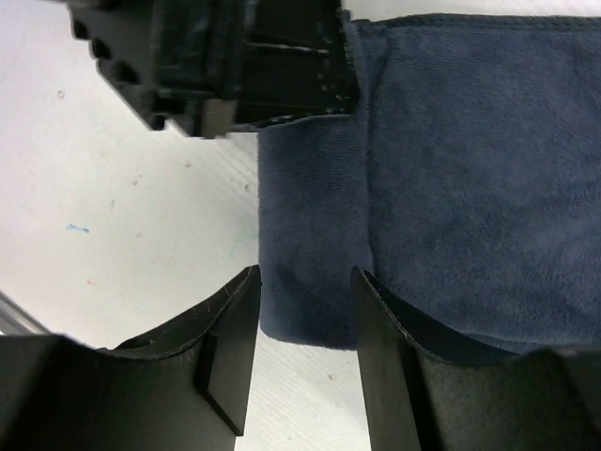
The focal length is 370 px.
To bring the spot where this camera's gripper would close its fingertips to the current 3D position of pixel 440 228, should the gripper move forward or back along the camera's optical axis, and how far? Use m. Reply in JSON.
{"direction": "forward", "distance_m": 0.030}

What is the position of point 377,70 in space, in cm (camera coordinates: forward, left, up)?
(16.7, -3.2, 7.3)

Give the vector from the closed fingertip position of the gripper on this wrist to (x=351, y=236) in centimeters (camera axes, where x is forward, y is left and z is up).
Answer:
(1.6, -2.1, 1.6)

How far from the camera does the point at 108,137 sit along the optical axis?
214mm

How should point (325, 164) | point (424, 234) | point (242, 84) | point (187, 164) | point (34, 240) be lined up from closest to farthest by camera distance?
point (242, 84), point (325, 164), point (424, 234), point (187, 164), point (34, 240)

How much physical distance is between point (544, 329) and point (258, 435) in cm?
18.7

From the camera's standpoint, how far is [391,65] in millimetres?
165

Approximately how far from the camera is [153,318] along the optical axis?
0.786ft

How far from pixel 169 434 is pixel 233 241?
15.8cm

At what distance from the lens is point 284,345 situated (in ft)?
0.743

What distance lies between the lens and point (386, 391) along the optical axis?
0.084m

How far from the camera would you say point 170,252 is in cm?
22.5

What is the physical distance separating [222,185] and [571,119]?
17.1cm

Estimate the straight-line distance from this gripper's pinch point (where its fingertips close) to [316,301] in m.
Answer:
0.024

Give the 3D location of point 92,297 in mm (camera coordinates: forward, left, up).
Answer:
(245, 144, -44)

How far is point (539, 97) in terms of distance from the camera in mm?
158

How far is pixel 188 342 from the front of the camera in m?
0.074

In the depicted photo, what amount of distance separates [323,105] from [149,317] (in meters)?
0.180

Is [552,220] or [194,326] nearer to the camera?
[194,326]

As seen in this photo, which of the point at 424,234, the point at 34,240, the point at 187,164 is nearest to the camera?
the point at 424,234

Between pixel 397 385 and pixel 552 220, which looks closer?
pixel 397 385

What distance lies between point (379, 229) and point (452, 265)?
4.0 cm

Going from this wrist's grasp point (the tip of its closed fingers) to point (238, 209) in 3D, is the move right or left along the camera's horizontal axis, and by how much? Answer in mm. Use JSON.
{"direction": "left", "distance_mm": 38}

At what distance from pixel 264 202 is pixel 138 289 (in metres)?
0.121

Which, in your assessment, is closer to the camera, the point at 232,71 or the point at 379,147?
the point at 232,71

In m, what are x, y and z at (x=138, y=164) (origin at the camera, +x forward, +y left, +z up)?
(0.215, 0.099, 0.039)

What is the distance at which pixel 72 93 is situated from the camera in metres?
0.212
